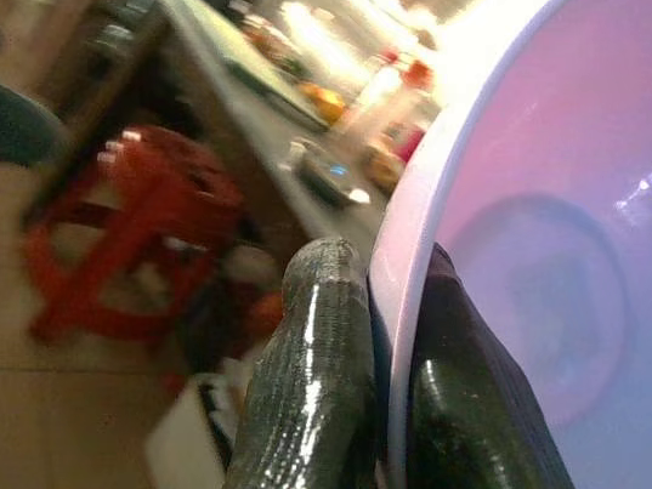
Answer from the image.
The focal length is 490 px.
Operator: Does point (196, 94) appear closer to the camera than point (58, 305) in this picture? Yes or no?
Robot: yes
Operator: Give the depth of point (449, 305) relative to the camera.
Robot: 0.065 m
Operator: Camera distance of point (327, 194)?
Robot: 0.702 m
Operator: For this image, determine the depth of point (621, 255).
Robot: 0.139 m
Operator: 0.3 m: is point (599, 221) farther than that from the camera? Yes or no?
Robot: no
Operator: So how far is point (476, 266) from point (621, 255)?
Robot: 0.046 m
Operator: From the camera, how far is point (476, 266)?
Robot: 0.127 m
